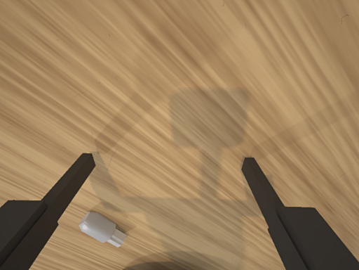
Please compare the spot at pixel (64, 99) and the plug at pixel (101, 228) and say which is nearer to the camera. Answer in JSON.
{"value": "spot at pixel (64, 99)"}
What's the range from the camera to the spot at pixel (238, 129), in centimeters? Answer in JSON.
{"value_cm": 10.7}
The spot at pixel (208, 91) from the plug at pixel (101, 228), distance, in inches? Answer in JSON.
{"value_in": 5.9}
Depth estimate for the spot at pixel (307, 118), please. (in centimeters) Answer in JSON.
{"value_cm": 10.2}
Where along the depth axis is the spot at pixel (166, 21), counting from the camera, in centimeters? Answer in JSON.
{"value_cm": 8.0}
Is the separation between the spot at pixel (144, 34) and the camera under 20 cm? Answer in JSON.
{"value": true}
